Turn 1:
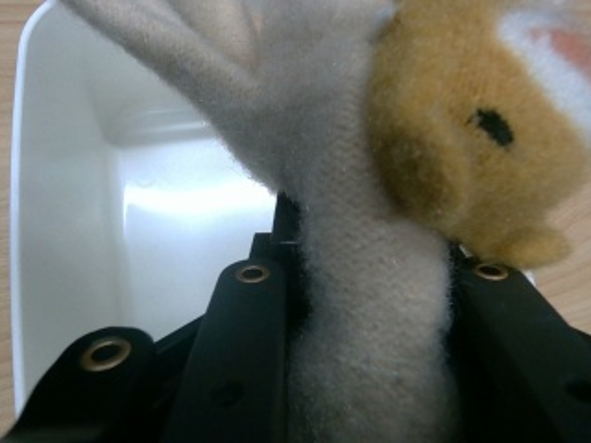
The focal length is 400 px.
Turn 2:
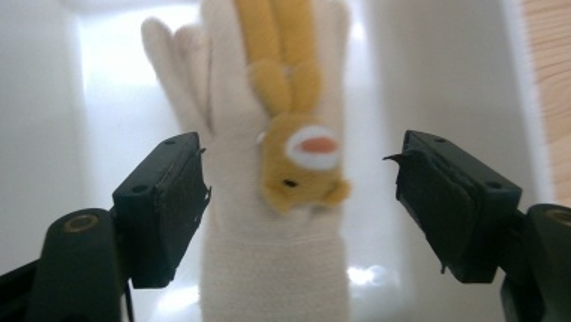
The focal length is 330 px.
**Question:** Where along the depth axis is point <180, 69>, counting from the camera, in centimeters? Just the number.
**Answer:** 19.7

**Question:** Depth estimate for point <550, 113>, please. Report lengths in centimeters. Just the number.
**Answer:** 22.5

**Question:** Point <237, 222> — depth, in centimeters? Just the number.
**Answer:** 18.4

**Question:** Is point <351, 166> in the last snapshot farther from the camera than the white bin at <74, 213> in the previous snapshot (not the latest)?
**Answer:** no

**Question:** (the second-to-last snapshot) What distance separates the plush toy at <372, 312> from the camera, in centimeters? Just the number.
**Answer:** 7.2

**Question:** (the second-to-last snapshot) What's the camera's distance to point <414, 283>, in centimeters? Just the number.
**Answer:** 7.1

